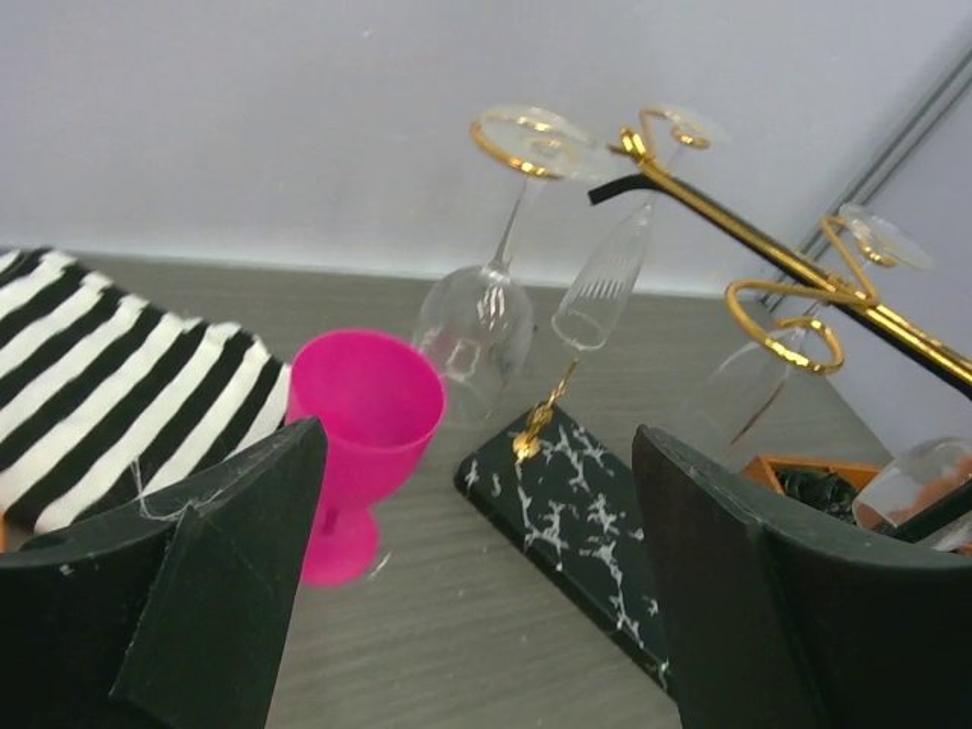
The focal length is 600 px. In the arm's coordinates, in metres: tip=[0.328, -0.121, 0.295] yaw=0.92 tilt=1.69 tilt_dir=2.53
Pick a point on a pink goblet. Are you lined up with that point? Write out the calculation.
Pink goblet: pixel (365, 410)
Where the gripper would land if it went straight down: below the image
Gap right in the image ≈ -0.017 m
Gap up in the image ≈ 0.153 m
Image right, in the arm's axes = (cos(yaw), sin(yaw)) = (cos(0.92), sin(0.92)) = (0.606, 0.796)
Image up, in the arm's axes = (-sin(yaw), cos(yaw)) = (-0.796, 0.606)
Move = gap right · image right + gap up · image up = -0.017 · (0.606, 0.796) + 0.153 · (-0.796, 0.606) = (-0.132, 0.079) m
Target = tip + move = (0.328, -0.121) + (-0.132, 0.079) = (0.196, -0.042) m
Length of the move = √((-0.132)² + 0.079²) = 0.154 m
Lined up (within 0.02 m)? 0.154 ≥ 0.02, so no
